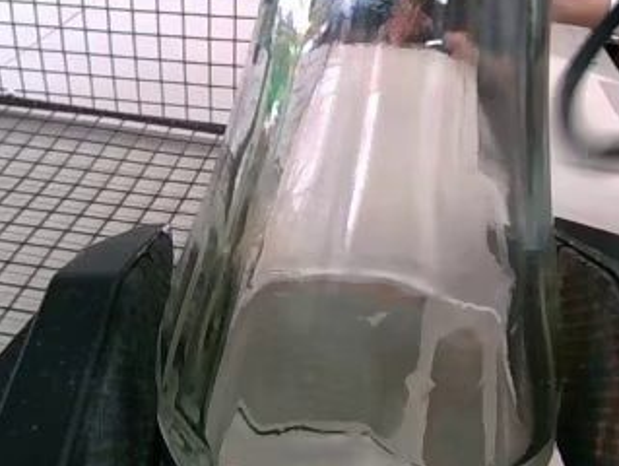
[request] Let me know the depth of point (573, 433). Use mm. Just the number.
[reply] 85
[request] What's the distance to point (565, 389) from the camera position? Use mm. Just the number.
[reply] 86
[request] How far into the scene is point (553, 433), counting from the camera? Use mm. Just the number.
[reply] 84
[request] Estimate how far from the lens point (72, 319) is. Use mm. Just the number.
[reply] 74
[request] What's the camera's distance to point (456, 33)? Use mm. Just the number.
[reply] 77
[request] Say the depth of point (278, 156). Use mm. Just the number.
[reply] 79
